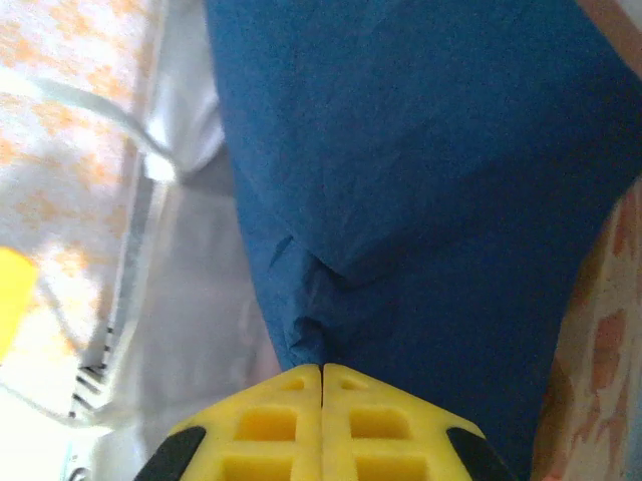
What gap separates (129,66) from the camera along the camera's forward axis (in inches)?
25.82

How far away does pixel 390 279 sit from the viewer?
0.127 metres

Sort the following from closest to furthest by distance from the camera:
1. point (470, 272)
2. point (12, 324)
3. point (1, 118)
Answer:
point (470, 272) → point (12, 324) → point (1, 118)

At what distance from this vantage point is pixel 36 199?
0.571 metres

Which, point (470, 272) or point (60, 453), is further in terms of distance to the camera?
point (60, 453)

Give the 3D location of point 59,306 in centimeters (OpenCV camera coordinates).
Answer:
(-41.9, 10.9, 61.3)

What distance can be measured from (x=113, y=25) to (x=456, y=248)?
2.348ft

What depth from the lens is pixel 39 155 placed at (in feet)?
1.860

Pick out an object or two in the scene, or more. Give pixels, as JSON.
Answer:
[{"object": "blue napkin", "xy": [421, 170]}]

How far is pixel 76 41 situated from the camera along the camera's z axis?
588mm

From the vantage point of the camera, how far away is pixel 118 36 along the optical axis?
2.089ft

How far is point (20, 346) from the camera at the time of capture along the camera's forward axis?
0.577 meters

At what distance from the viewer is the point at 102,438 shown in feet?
1.916

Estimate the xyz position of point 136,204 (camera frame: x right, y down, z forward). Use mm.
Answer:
(-287, -49, 596)

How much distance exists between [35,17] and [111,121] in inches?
6.35

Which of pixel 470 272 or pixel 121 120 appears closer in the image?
pixel 470 272

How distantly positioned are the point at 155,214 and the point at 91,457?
396mm

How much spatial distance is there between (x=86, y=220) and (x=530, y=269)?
0.673 metres
